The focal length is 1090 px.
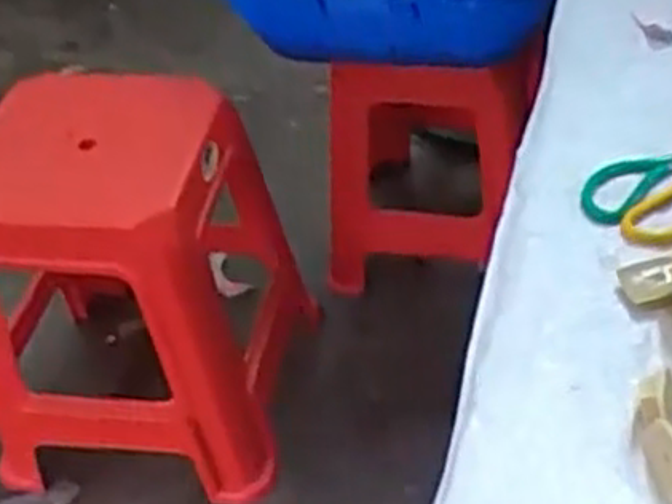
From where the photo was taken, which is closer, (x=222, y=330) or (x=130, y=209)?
(x=130, y=209)

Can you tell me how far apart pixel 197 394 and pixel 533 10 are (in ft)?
2.171

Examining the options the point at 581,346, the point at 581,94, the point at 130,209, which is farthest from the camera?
the point at 130,209

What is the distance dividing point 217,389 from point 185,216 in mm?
247

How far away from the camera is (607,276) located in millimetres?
843

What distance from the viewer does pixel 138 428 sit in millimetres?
1493

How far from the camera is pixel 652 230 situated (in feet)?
2.891

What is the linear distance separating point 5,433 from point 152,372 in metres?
0.391

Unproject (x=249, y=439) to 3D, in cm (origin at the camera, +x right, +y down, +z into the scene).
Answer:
(-11.7, 25.7, 151.1)

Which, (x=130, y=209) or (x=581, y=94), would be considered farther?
(x=130, y=209)

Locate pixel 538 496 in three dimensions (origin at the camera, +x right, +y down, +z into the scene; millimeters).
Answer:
(132, 160, 701)

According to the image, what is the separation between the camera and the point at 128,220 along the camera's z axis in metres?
1.283

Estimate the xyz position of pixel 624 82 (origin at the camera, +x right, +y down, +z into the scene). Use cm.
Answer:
(30.5, -18.0, 113.6)

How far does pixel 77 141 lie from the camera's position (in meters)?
1.398

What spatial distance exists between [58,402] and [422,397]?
0.520 metres

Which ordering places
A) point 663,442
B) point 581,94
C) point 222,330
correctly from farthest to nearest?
point 222,330
point 581,94
point 663,442

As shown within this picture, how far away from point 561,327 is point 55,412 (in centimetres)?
91.7

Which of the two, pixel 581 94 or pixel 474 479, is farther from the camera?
pixel 581 94

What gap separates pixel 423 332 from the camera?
1705 mm

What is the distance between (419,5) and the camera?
1.344 meters

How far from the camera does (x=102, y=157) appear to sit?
1.371m

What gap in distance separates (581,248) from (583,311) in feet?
0.261

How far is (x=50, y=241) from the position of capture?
4.299 ft
